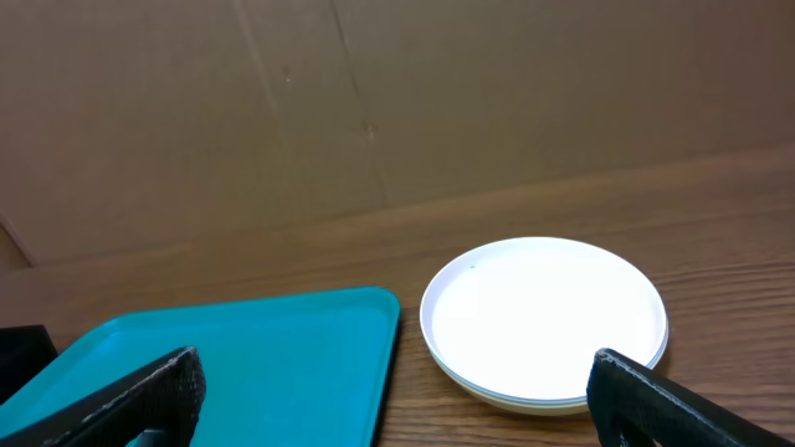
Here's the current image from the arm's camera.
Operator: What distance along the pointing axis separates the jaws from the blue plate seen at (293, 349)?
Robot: About 23.7 centimeters, forward only.
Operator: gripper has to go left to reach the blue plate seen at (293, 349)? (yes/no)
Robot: yes
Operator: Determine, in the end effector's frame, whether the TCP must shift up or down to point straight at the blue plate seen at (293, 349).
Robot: You'd move down.
